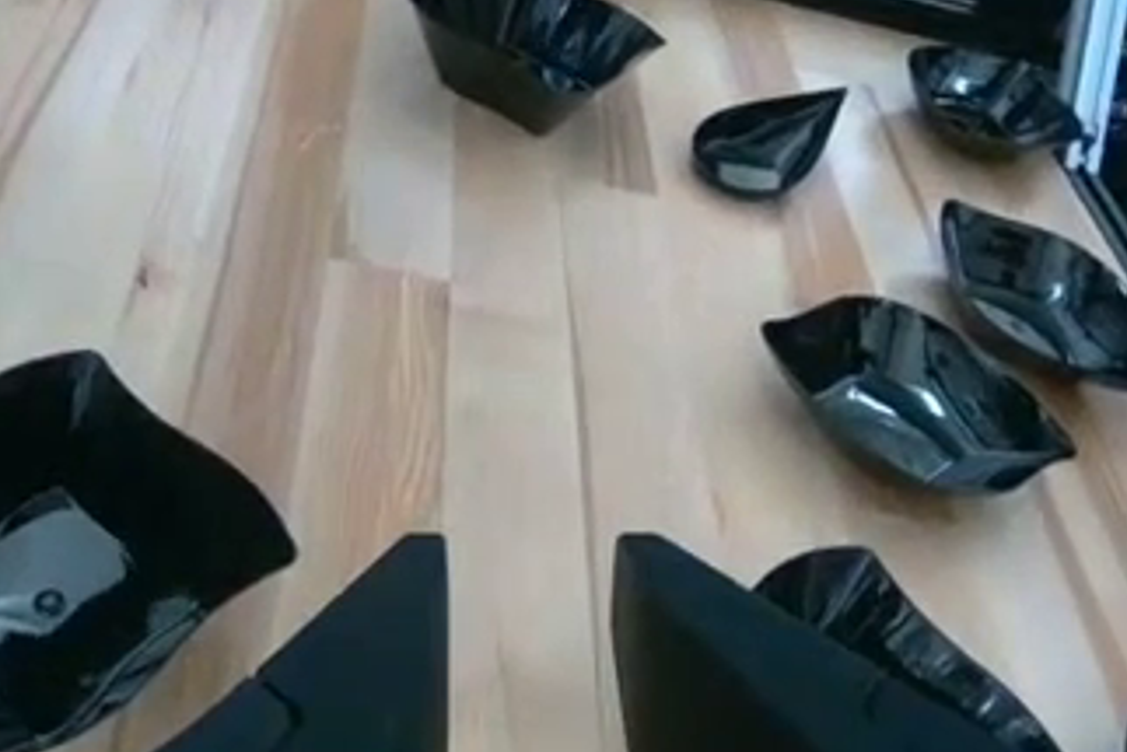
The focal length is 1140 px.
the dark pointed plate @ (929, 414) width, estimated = 88 mm.
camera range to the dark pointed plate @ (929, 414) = 373 mm.
